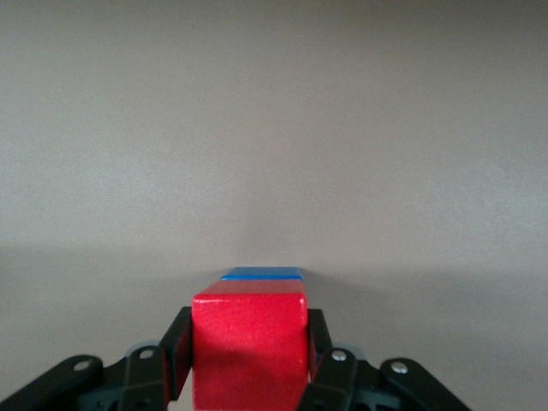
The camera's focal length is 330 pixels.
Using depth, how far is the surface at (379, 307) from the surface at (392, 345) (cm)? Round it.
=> Approximately 3 cm
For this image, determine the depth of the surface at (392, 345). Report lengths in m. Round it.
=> Approximately 0.23 m
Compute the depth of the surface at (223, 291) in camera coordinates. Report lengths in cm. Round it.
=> Approximately 15 cm
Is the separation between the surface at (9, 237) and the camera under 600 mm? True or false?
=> True
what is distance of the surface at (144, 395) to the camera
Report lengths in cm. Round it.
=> Approximately 9 cm
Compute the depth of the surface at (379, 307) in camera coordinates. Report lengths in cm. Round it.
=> Approximately 24 cm
